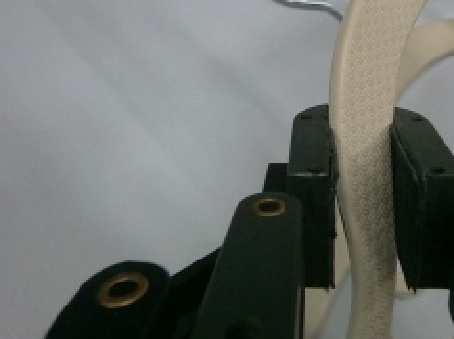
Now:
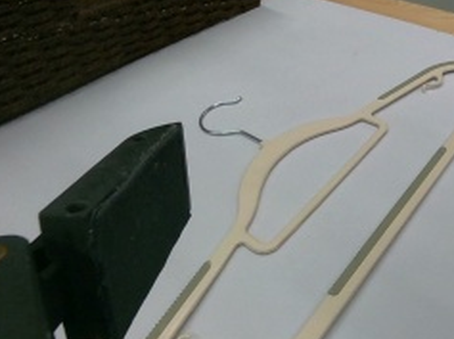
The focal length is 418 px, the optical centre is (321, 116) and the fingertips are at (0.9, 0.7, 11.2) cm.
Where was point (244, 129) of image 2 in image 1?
[330, 5]
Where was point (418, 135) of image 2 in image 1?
out of view
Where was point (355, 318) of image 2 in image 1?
out of view
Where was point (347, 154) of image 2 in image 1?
out of view
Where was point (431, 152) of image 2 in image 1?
out of view
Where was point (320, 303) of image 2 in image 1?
out of view
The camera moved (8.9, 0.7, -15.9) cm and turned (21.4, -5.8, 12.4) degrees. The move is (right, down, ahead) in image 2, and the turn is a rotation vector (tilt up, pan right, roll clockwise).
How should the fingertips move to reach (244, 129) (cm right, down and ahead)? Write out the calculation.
In image 1: (330, 5)
Lens distortion: small
Corrected for the turn = (330, 5) rotated by (-21.4, 5.8, -12.4) degrees = (365, 159)
Disparity in x = 365 - 244 = 121 px
Pixels from centre = 365 - 321 = 44 px
Depth = (focal length * move right - pixels from centre * move ahead) / disparity = (418 * 8.9 - 44 * (-15.9)) / 121 = (3720.2 - (-699.6)) / 121 = 4419.8 / 121 = 36.5 cm
Right of the camera = (x - centre x) * depth / focal length = (244 - 321) * 36.5 / 418 = -6.7 cm
Down from the camera = (y - centre y) * depth / focal length = (129 - 116) * 36.5 / 418 = 1.1 cm
Offset = (right, down, depth) - fingertips = (-6.7, 1.1, 36.5) - (0.9, 0.7, 11.2) = (-7.6, 0.4, 25.3) cm
Is that point where the fingertips would close? no
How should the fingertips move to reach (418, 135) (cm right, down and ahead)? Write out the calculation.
In image 1: out of view, so can't triangulate
Estimated depth: about 33.9 cm
Right of the camera = (x - centre x) * depth / focal length = (418 - 321) * 33.9 / 418 = 7.9 cm
Down from the camera = (y - centre y) * depth / focal length = (135 - 116) * 33.9 / 418 = 1.5 cm
Offset = (right, down, depth) - fingertips = (7.9, 1.5, 33.9) - (0.9, 0.7, 11.2) = (7.0, 0.8, 22.7) cm
Is that point where the fingertips would close? no
